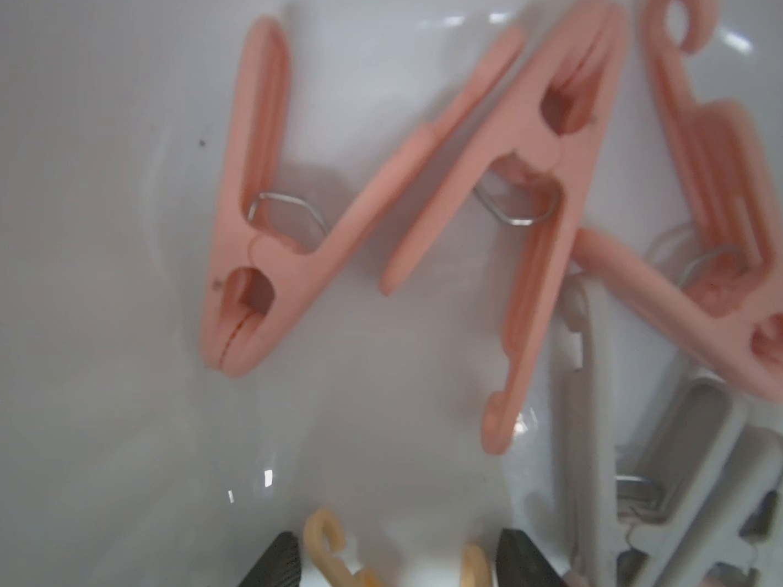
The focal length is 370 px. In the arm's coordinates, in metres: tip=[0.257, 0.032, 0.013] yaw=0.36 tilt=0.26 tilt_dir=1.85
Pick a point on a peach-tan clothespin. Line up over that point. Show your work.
Peach-tan clothespin: at (343, 569)
Spot straight below the gripper: (400, 542)
Error right in the image ~ -0.015 m
Error up in the image ~ -0.002 m
Image right, in the arm's axes = (cos(yaw), sin(yaw)) = (cos(0.36), sin(0.36)) = (0.936, 0.352)
Image up, in the arm's axes = (-sin(yaw), cos(yaw)) = (-0.352, 0.936)
Move = error right * image right + error up * image up = -0.015 * (0.936, 0.352) + (-0.002) * (-0.352, 0.936) = (-0.013, -0.007) m
New position = tip + move = (0.257, 0.032) + (-0.013, -0.007) = (0.244, 0.025) m
Distance to move = sqrt((-0.013)**2 + (-0.007)**2) = 0.015 m
Lined up before the move (within 0.02 m)? 0.015 < 0.02, so yes
